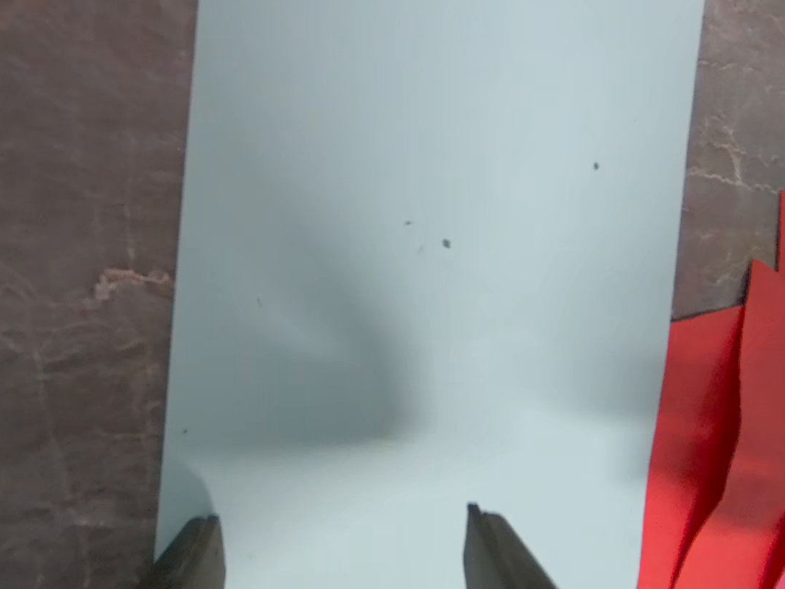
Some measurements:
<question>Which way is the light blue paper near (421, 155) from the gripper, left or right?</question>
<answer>Right!</answer>
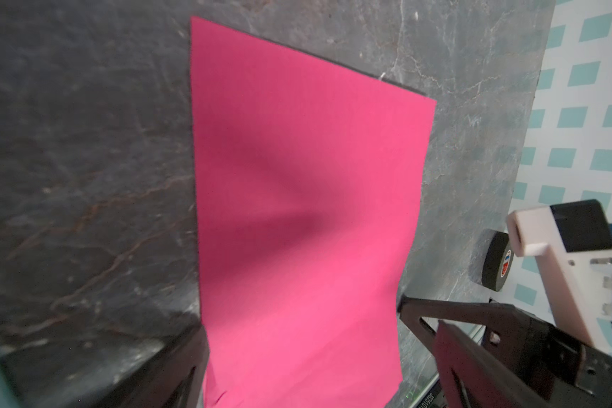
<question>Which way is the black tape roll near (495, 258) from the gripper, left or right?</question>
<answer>Right!</answer>
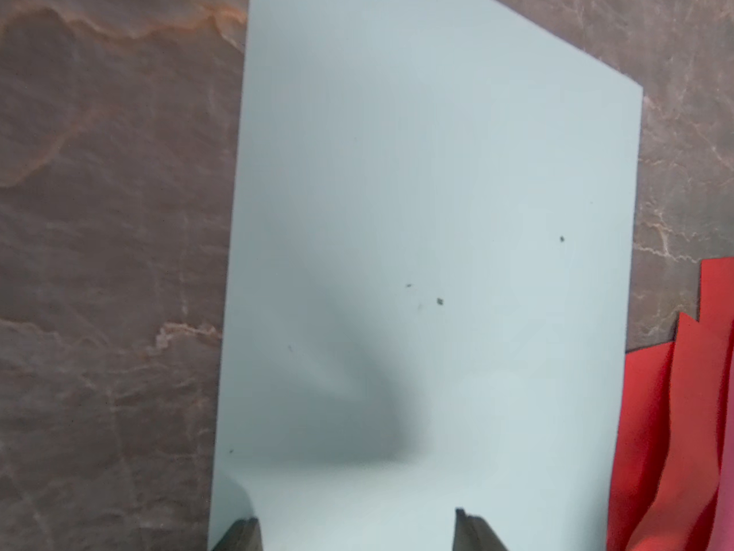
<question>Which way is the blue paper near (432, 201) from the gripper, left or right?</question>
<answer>Right!</answer>
